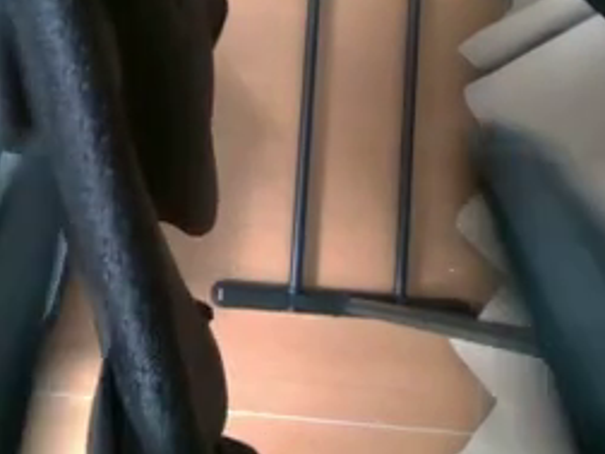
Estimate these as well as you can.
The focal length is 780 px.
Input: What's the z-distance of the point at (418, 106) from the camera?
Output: 1.222 m
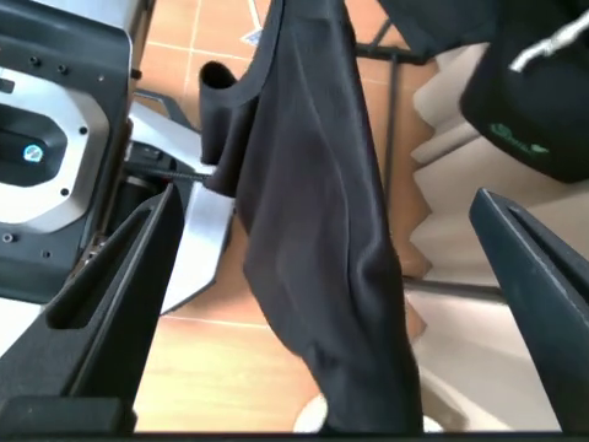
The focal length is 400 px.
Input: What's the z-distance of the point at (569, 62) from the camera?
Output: 0.507 m
